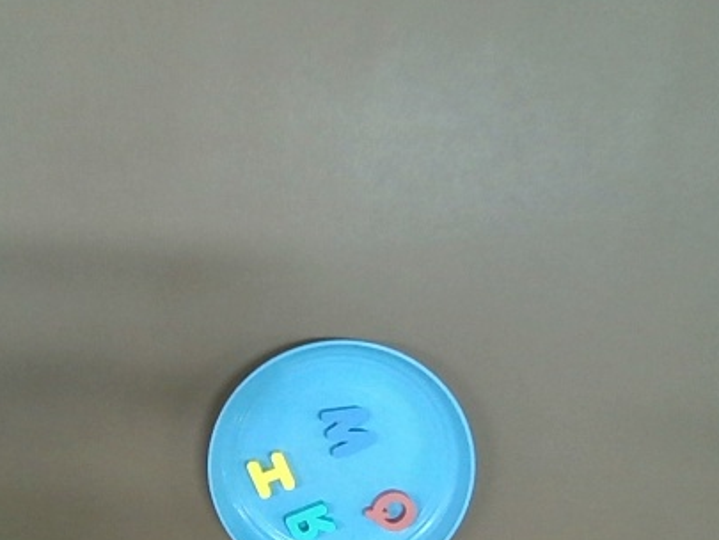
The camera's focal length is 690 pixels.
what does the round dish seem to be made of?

it looks like it's made of plastic.

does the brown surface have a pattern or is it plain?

plain, with faint shadows

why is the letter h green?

the letter h is actually yellow, not green.

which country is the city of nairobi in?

nairobi is in kenya.

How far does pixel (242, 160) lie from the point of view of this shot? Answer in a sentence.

I'd say 19.3 in.

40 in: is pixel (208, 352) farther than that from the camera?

no

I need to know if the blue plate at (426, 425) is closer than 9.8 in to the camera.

no

